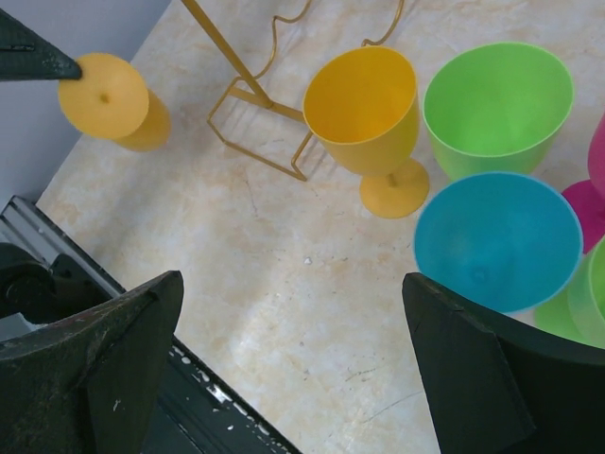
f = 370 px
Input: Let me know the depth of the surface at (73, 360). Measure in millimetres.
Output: 77 millimetres
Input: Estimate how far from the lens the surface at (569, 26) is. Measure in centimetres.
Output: 38.9 centimetres
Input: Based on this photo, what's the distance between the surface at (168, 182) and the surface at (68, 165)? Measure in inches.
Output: 9.6 inches
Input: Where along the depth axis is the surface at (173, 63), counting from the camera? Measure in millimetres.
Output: 619 millimetres
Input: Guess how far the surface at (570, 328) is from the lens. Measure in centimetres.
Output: 30.7 centimetres
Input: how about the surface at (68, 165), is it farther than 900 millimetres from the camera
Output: no
